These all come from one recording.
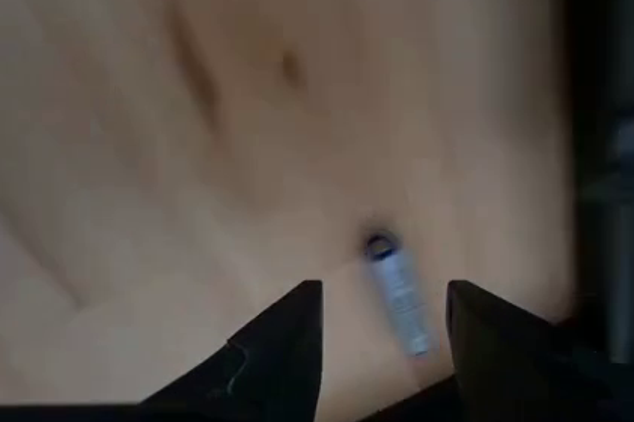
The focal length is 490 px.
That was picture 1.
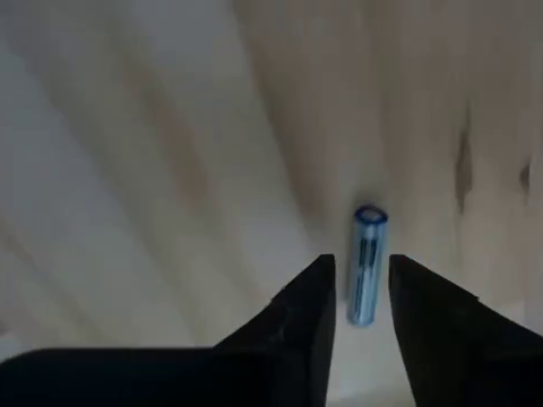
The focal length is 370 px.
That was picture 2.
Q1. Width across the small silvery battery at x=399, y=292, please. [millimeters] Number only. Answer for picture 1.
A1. 12

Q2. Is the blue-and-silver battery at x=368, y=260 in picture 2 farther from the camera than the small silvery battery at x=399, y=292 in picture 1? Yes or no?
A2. No.

